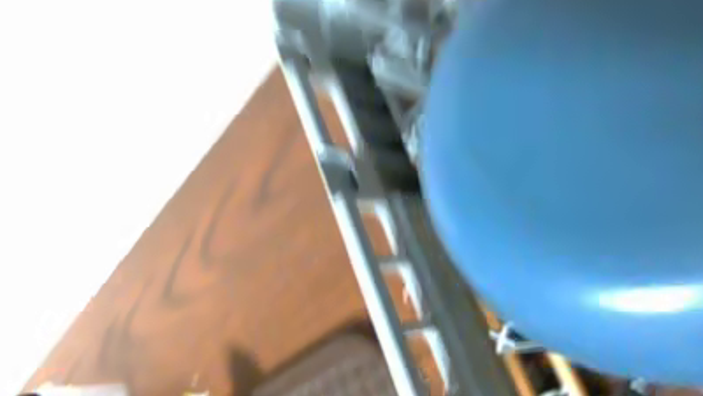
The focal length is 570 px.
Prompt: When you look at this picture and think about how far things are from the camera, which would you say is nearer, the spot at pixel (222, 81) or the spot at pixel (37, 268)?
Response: the spot at pixel (222, 81)

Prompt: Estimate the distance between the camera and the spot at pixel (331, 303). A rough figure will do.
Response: about 459mm

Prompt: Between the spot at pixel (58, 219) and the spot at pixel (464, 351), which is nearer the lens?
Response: the spot at pixel (464, 351)

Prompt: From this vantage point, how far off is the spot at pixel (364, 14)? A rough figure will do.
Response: about 403mm

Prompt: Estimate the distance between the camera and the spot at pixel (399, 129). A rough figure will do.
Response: about 403mm

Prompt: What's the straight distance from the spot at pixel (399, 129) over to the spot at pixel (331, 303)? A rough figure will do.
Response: about 153mm

